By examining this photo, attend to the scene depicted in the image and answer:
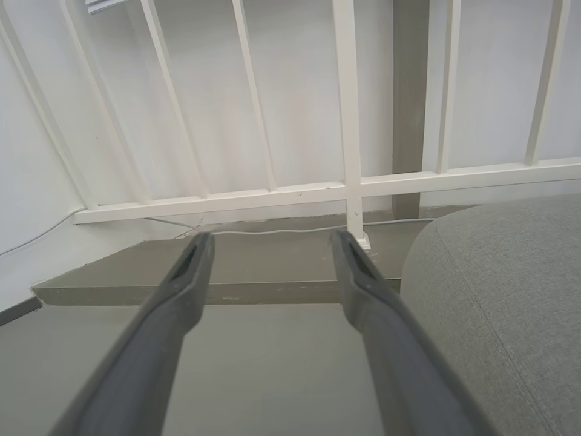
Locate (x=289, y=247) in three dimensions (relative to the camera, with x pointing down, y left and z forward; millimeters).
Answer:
(86, 4, 856)

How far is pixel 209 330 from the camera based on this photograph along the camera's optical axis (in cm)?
70.6

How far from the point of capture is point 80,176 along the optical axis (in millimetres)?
789

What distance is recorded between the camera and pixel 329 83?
0.862m

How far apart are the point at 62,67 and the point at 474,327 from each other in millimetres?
1034

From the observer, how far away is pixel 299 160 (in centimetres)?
97.6

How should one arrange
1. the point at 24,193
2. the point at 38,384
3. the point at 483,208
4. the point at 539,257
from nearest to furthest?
the point at 539,257, the point at 483,208, the point at 38,384, the point at 24,193

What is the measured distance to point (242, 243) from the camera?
913 mm

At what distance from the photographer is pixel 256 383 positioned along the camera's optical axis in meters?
0.573

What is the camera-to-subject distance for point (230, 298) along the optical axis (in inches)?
30.09

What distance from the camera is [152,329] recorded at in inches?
2.68

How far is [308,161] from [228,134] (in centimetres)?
27.6

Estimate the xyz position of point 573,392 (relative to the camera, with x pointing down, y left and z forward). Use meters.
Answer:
(0.117, -0.190, 0.204)

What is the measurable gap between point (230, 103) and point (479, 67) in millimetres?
672

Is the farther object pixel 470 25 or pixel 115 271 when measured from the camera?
pixel 115 271

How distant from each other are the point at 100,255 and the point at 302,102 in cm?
83.7

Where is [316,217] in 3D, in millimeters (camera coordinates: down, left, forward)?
(0, -86, 992)

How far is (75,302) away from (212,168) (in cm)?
61.1

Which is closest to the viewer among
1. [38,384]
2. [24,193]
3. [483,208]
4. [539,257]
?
[539,257]

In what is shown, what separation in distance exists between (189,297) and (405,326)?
57mm

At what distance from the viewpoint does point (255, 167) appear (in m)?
0.992

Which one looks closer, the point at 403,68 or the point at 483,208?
the point at 483,208

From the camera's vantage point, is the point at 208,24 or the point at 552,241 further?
the point at 208,24
